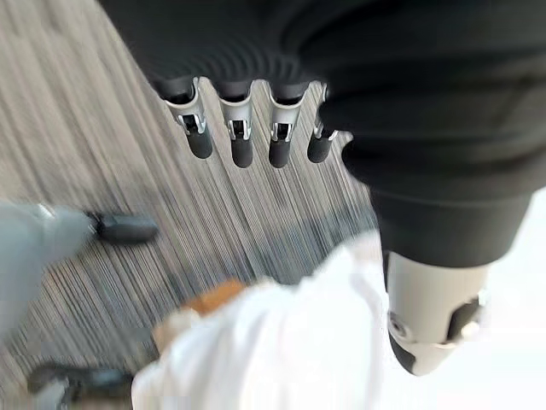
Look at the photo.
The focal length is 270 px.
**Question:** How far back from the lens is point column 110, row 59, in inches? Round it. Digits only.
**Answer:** 24

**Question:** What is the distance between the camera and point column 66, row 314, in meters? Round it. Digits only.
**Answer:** 0.58

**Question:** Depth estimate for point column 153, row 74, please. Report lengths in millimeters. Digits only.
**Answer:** 83

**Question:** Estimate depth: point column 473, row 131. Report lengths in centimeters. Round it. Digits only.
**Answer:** 5

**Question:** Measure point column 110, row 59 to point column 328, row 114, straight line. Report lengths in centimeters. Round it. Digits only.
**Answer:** 75

